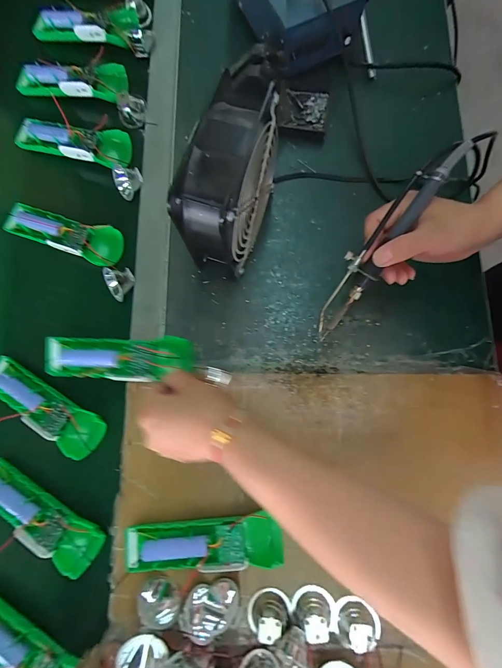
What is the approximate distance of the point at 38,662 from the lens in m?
0.30

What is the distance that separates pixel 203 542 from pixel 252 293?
275 mm

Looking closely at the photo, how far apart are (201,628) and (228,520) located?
3.88 inches

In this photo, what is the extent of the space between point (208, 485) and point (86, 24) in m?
0.57

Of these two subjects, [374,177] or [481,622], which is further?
[374,177]

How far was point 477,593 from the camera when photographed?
0.502 ft

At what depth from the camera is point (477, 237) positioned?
0.915ft

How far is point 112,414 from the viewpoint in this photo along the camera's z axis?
39.8 centimetres

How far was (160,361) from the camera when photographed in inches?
12.65

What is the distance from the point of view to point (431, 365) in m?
0.36

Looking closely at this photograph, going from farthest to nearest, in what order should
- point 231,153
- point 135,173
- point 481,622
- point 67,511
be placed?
point 135,173 > point 67,511 > point 231,153 > point 481,622

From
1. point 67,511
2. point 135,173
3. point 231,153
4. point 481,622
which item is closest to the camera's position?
point 481,622

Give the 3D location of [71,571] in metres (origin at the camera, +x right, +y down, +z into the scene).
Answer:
(-0.181, 0.241, 0.313)

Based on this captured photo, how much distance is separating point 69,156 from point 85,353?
254 millimetres

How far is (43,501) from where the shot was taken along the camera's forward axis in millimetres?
330

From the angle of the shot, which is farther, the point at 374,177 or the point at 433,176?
the point at 374,177

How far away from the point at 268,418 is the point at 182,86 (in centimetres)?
51.1

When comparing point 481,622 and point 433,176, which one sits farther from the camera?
point 433,176

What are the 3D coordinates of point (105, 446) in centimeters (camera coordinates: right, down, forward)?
(-18.1, 14.0, 38.4)

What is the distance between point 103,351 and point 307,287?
0.25 metres

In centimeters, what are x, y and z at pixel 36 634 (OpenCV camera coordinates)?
(-21.5, 30.1, 30.9)

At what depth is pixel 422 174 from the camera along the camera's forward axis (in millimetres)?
270

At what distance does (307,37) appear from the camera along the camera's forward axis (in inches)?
14.73
